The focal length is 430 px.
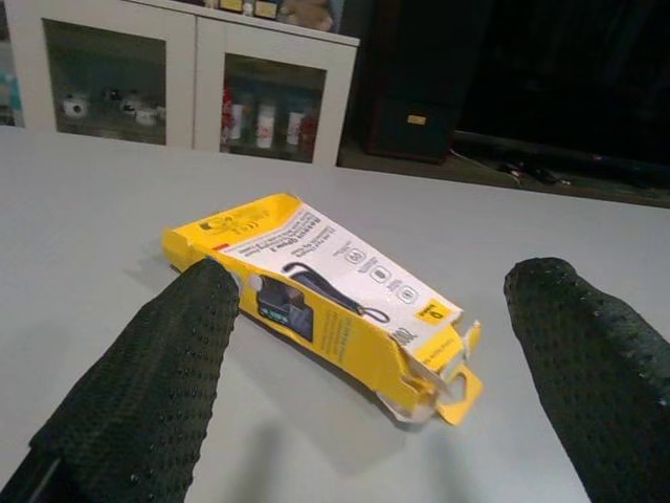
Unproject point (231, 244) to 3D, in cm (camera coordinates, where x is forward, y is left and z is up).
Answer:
(29.8, 7.5, 0.4)

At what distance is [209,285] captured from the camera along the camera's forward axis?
8.7cm

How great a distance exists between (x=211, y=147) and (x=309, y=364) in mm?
921

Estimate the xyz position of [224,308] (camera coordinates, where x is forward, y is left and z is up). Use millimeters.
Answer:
(93, 25, -13)

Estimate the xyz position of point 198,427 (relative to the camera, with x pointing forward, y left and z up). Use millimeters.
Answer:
(76, 25, -32)

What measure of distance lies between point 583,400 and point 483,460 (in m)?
0.15

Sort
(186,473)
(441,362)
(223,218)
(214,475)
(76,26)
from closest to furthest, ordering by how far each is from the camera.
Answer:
1. (186,473)
2. (214,475)
3. (441,362)
4. (223,218)
5. (76,26)

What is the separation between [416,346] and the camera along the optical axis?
23.6 centimetres

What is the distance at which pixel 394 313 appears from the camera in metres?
0.26

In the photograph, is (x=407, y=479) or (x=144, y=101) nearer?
(x=407, y=479)

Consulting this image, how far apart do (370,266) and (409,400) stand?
0.11 meters

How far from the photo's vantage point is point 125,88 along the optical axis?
1.02 meters

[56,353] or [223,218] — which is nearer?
[56,353]

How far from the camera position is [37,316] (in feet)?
0.76

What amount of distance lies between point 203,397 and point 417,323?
0.630ft

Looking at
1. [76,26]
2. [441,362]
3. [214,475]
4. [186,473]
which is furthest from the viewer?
[76,26]

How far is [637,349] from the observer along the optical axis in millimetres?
62

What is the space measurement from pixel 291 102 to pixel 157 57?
328 millimetres

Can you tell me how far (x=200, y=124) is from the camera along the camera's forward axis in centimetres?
101.3

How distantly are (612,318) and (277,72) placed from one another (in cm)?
105.9

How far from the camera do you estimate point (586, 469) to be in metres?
0.07

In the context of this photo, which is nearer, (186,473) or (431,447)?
(186,473)

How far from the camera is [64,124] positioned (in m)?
1.00
